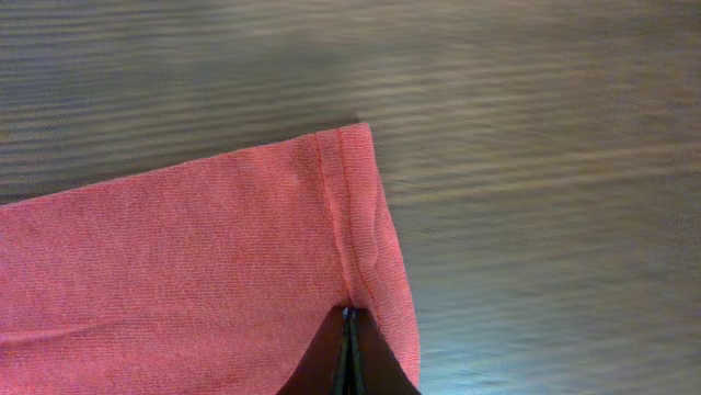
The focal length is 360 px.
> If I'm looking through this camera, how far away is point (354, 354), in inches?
2.7 in
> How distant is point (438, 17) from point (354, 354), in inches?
3.9 in
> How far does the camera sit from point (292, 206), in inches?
3.9 in
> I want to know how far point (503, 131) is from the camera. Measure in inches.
4.3 in
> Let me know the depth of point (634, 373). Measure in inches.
4.2 in
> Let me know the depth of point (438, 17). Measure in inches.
4.3 in
